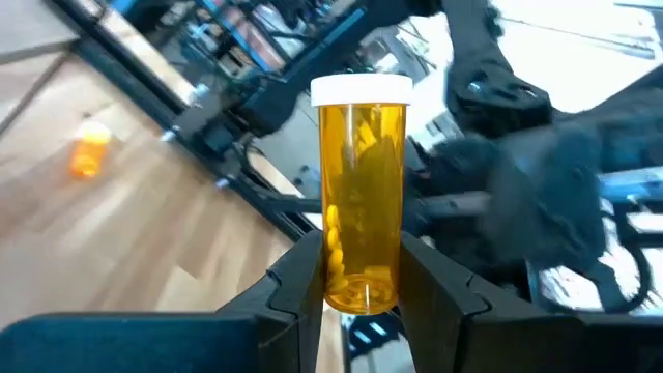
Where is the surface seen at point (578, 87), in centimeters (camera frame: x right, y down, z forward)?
(221.2, -91.9, 299.9)

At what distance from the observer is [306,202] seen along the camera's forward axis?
603 millimetres

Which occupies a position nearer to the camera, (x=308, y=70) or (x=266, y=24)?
(x=308, y=70)

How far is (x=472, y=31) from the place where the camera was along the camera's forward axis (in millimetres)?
410

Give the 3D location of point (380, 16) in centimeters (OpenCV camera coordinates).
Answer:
(6.1, -22.6, 43.6)

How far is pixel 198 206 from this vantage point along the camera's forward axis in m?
0.476

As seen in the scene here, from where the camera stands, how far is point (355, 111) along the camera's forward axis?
0.282 feet

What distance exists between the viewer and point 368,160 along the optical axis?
88mm

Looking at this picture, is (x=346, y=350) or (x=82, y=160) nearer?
(x=82, y=160)

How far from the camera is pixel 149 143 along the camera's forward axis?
1.535ft

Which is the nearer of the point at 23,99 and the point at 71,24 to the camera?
the point at 23,99

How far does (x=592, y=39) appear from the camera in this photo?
2.976 meters

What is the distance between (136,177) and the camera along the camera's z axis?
411mm

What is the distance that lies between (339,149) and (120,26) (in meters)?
0.653

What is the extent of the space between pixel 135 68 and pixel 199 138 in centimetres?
14.0

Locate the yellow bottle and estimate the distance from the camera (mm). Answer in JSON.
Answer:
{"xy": [363, 187], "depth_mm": 89}

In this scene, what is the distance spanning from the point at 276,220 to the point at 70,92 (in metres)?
0.347

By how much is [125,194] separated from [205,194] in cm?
12.9
